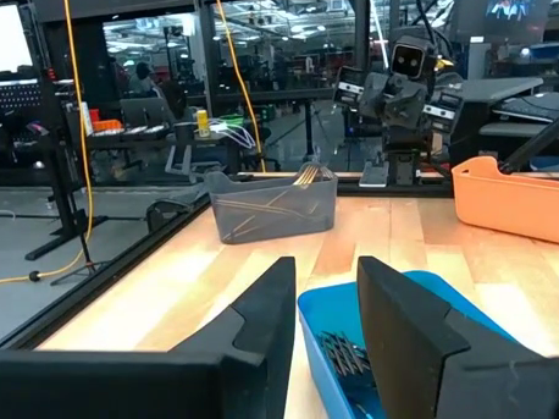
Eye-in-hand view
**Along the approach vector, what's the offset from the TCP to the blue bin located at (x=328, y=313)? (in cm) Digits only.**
18.5

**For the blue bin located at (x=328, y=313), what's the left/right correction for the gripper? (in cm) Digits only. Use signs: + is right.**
2.4

